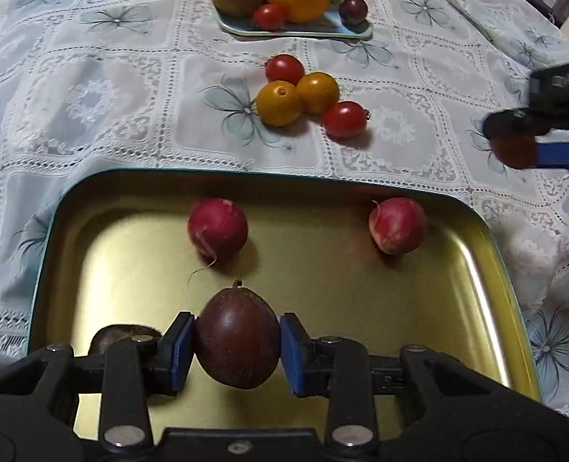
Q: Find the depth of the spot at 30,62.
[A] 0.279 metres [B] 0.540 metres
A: [A]
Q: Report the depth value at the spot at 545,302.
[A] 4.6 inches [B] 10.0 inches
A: [B]
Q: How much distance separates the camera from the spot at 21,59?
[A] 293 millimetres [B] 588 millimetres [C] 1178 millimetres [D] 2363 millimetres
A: [A]
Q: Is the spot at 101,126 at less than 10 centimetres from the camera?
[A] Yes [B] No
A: [B]
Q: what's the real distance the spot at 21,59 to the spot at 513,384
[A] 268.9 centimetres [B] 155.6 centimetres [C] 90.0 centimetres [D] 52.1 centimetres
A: [D]
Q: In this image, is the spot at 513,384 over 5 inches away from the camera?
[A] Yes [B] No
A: [A]
